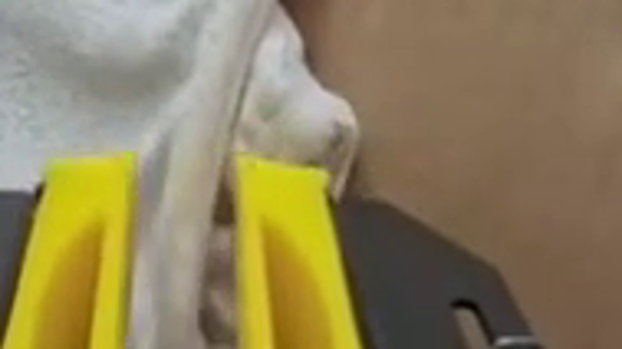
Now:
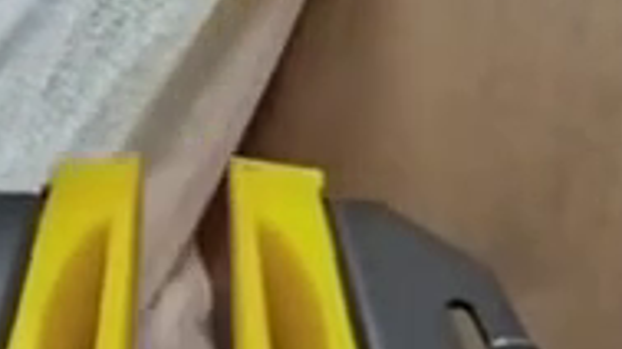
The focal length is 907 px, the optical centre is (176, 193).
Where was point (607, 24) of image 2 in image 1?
out of view
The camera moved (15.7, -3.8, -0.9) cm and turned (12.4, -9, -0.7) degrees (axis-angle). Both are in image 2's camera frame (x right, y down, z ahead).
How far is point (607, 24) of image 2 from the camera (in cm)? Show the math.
In image 1: out of view, so can't triangulate
Depth by eye ≈ 41.2 cm
